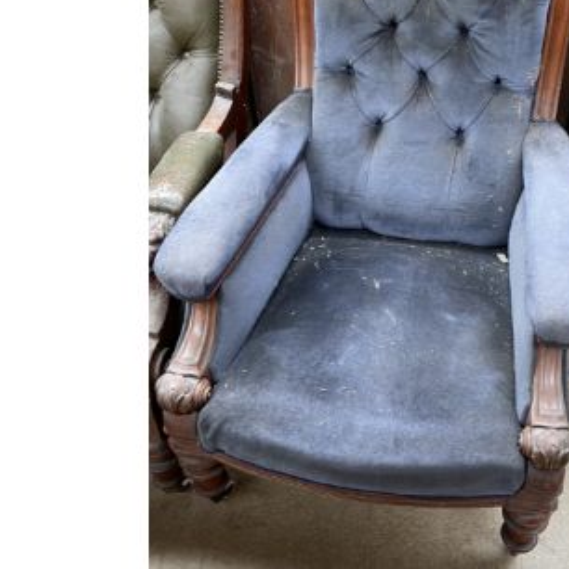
Could you check which is nearer to the camera, the seat cushion near x=378, y=370 or the green upholstered backrest near x=181, y=25? Tell me briefly. the seat cushion
Could you check which is nearer to the camera, the rolled arm cushion near x=555, y=242 or the point at x=350, y=248? Tell me briefly. the rolled arm cushion near x=555, y=242
Could you check which is nearer to the camera, the wooden chair frame near x=547, y=374 or the tufted backrest near x=424, y=56? Tell me briefly. the wooden chair frame
For the log: distance between the green upholstered backrest near x=181, y=25 and the seat cushion near x=378, y=370? Answer in a sentence. I'd say 0.77 meters.
What depth does the camera see the point at x=542, y=207 at? Tell me briefly. Estimated at 1.52 meters.
Compute the depth of the point at x=502, y=337 in camera coordinates. Tell me briefly. 1.58 meters or so.
So how far away from us is the point at x=434, y=101 in this picture? Answer in a sentence. I'd estimate 1.71 meters.
